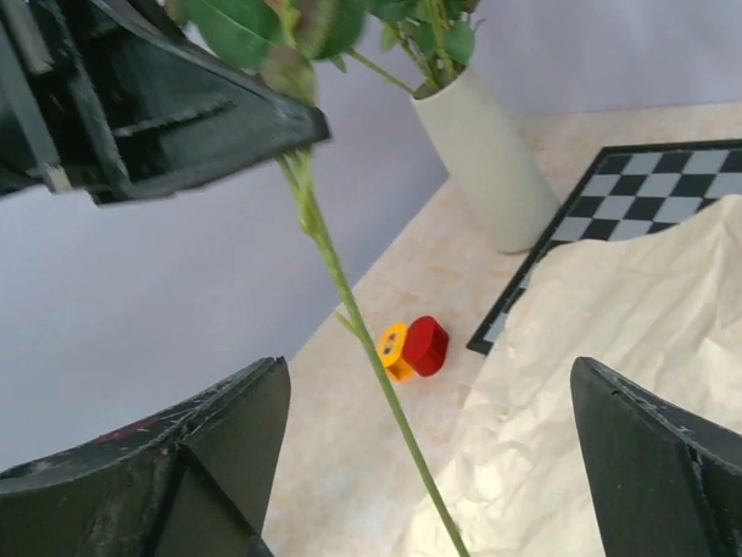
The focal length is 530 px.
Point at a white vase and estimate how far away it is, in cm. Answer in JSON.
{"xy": [480, 146], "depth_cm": 55.2}
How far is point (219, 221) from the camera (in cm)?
71.6
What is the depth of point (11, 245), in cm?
58.4
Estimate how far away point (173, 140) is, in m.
0.216
